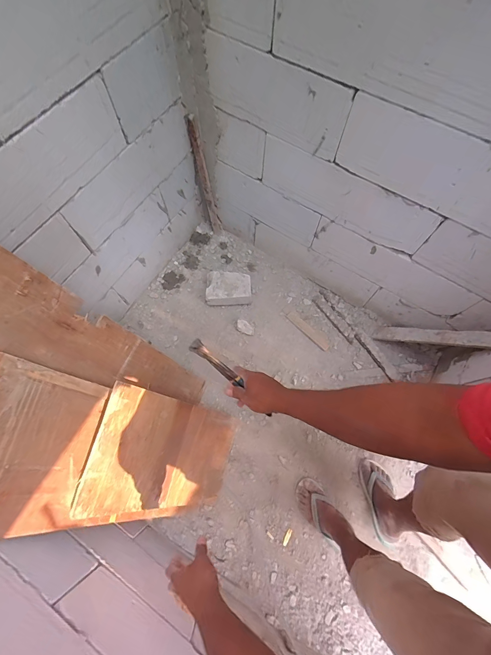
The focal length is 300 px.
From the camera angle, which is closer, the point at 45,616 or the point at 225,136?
the point at 45,616

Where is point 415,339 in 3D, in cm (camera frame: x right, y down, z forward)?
(66.6, 4.9, 118.2)

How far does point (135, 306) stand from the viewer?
1.40 m

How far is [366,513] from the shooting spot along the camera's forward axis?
43.81 inches

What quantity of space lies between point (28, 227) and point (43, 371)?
0.42 m

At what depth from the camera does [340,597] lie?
1012 mm

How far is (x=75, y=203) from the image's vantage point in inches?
34.65

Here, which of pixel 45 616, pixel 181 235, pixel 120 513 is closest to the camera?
pixel 45 616

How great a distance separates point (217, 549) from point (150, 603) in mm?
409

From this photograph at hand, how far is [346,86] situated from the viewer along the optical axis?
2.419 feet

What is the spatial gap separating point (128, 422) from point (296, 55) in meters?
1.00

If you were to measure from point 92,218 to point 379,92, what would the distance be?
34.09 inches

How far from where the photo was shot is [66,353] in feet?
2.40

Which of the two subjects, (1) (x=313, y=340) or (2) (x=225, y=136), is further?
(1) (x=313, y=340)

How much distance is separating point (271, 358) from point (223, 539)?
0.69 meters

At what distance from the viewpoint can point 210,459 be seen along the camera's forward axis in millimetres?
1092

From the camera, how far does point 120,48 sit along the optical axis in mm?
761

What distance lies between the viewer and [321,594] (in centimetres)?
101.4

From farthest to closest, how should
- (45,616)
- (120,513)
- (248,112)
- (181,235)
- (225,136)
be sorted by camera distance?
(181,235)
(225,136)
(248,112)
(120,513)
(45,616)

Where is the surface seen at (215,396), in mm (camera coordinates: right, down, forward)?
(-123, 282, 1233)

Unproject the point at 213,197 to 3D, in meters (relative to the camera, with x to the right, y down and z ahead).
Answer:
(-0.145, -0.586, 1.367)

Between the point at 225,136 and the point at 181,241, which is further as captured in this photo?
the point at 181,241

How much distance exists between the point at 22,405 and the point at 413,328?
4.248ft
